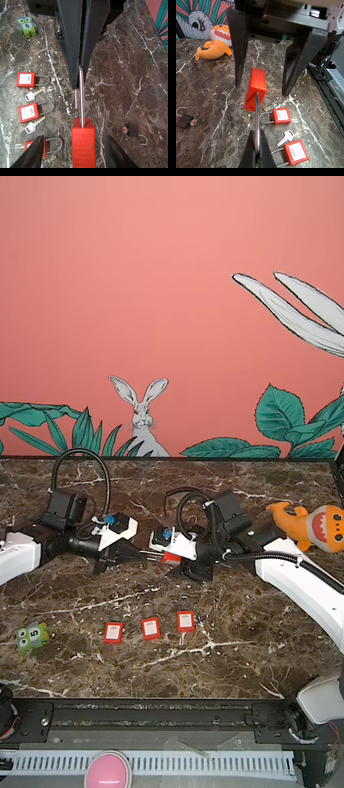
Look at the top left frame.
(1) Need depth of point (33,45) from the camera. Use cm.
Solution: I'd say 30.6 centimetres.
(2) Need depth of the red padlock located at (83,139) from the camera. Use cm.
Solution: I'd say 8.0 centimetres.
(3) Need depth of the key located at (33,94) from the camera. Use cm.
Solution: I'd say 25.7 centimetres.
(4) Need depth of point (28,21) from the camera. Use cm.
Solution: I'd say 31.0 centimetres.
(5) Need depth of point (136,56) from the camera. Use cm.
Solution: I'd say 41.2 centimetres.
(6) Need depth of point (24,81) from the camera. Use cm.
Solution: I'd say 24.4 centimetres.
